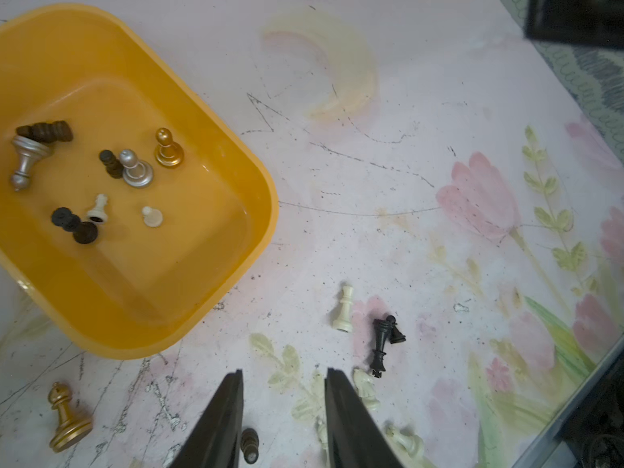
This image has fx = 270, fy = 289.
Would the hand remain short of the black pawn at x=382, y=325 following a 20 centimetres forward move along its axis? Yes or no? no
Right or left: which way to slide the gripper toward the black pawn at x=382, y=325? right
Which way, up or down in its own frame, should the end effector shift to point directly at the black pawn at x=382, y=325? down
